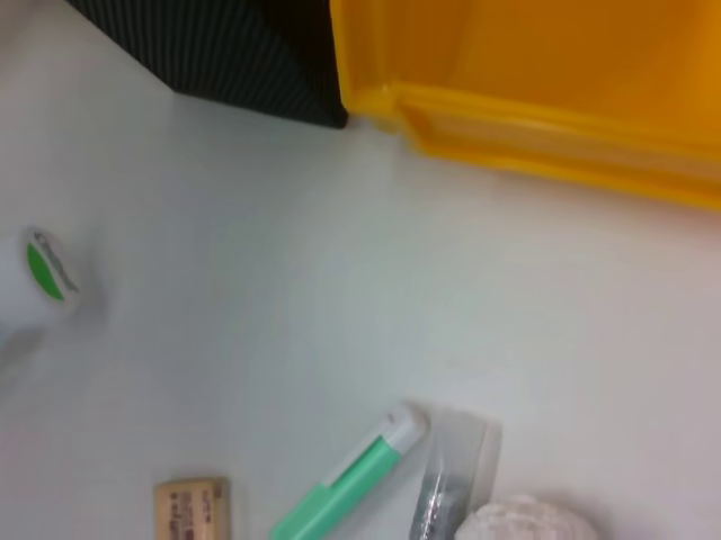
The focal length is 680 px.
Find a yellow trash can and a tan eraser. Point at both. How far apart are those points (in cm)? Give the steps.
Yellow trash can: pixel (541, 79), depth ≈ 22.7 cm
Tan eraser: pixel (194, 512), depth ≈ 22.1 cm
Gap in the image plane ≈ 18.1 cm
Depth gap = 22.7 - 22.1 = 0.6 cm
Straight-line distance = sqrt(gap in the image plane^2 + depth gap^2) = sqrt(18.1^2 + 0.6^2) = 18.1 cm
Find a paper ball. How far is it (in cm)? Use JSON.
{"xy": [521, 523], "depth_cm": 18.7}
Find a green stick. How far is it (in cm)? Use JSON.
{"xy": [350, 478], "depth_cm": 21.2}
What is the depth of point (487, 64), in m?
0.232
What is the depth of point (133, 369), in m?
0.245
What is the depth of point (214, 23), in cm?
17.9
